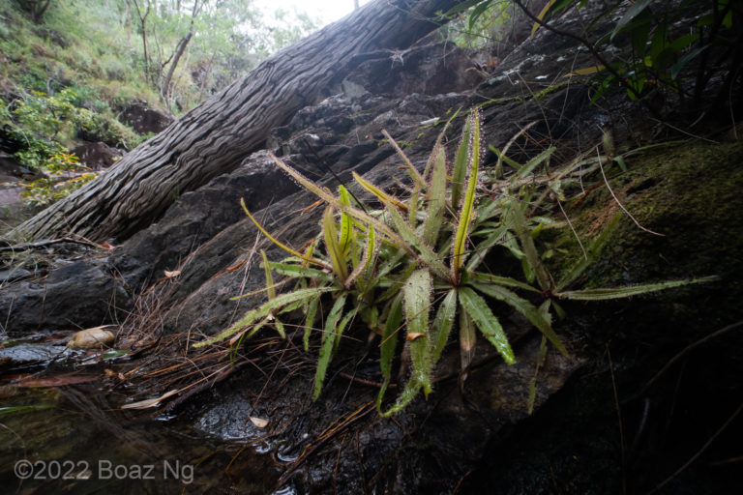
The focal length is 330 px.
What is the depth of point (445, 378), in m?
0.32
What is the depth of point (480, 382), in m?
0.30
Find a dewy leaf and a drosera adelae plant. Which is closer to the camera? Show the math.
Dewy leaf: at (466, 203), depth: about 32.8 cm
Drosera adelae plant: at (415, 269), depth: about 37.0 cm
Compare the depths: 32.8 < 37.0
Closer to the camera: dewy leaf
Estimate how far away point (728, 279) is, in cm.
24.4
